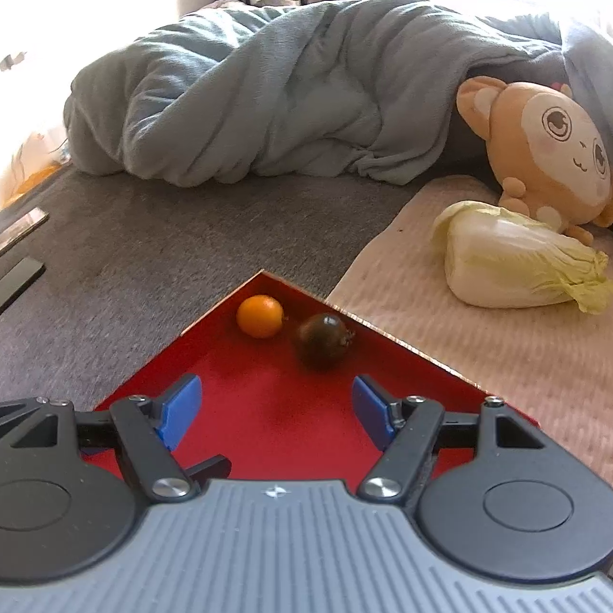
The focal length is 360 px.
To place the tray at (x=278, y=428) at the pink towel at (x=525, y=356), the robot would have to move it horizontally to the right in the image.
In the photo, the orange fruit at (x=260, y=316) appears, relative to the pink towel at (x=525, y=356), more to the left.
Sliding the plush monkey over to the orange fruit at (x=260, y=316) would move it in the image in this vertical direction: down.
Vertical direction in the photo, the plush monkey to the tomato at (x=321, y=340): down.
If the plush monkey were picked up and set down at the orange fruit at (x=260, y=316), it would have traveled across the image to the left.
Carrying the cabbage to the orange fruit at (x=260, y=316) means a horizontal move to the left in the frame.
